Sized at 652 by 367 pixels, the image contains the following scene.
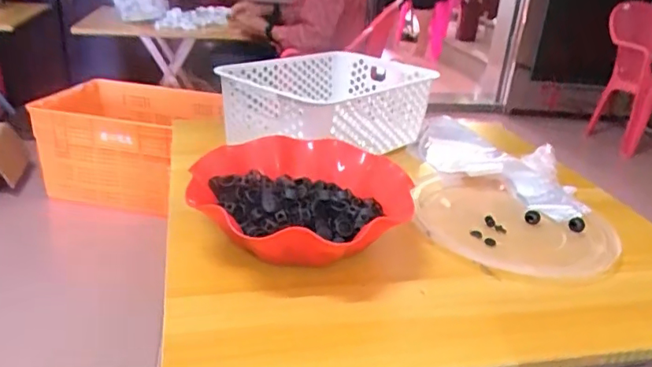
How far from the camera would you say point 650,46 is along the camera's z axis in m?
2.483

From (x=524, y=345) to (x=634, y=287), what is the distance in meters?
0.169

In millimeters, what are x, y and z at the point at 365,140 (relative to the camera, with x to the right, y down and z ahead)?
(59, -64, 800)

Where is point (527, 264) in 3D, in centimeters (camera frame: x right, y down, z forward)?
(21.3, 8.5, 56.7)

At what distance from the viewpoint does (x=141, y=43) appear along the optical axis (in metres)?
1.865

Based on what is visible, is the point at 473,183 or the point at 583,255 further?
the point at 473,183

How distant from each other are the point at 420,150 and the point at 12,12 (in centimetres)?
163.9

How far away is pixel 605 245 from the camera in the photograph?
0.601 meters

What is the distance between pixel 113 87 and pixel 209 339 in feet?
6.026

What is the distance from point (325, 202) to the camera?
0.546m

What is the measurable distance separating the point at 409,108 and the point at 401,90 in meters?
0.062

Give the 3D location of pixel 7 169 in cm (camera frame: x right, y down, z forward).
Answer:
(-96.4, -4.2, 162.1)

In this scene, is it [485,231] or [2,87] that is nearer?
[485,231]

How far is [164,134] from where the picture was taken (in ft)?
4.963

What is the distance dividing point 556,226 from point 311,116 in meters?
0.332

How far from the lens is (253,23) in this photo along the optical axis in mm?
2132

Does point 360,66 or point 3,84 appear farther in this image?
point 3,84

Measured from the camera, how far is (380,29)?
201.4 centimetres

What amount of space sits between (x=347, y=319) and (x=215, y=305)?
0.115 m

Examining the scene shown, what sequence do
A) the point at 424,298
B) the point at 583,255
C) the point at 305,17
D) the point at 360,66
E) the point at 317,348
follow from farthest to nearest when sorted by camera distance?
the point at 305,17, the point at 360,66, the point at 583,255, the point at 424,298, the point at 317,348

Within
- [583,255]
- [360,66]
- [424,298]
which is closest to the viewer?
[424,298]

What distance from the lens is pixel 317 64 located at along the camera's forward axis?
3.143 feet

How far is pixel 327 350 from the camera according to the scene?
42.6cm
